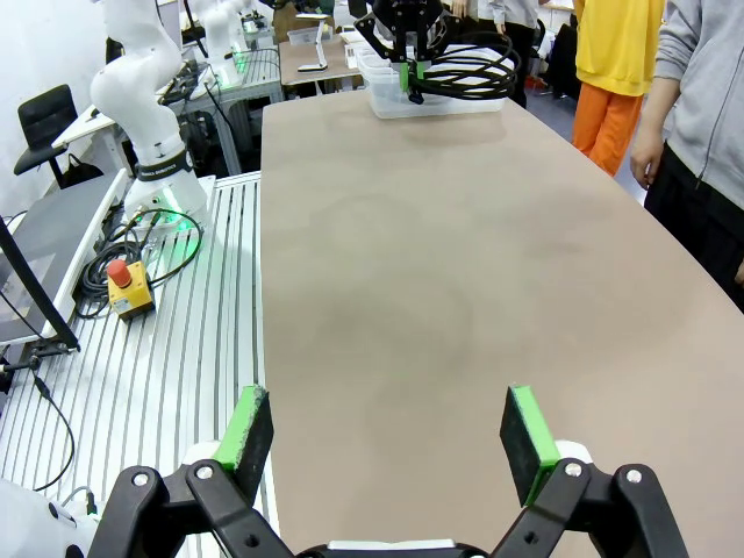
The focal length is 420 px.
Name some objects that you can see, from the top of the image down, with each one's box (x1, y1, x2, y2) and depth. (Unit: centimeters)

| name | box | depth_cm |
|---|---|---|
| clear plastic bin | [287, 24, 334, 45] | 224.2 |
| black office chair | [546, 24, 581, 100] | 330.9 |
| clear plastic bin | [357, 50, 506, 119] | 80.3 |
| black office chair | [14, 85, 78, 187] | 217.8 |
| yellow emergency stop box | [108, 262, 155, 320] | 66.2 |

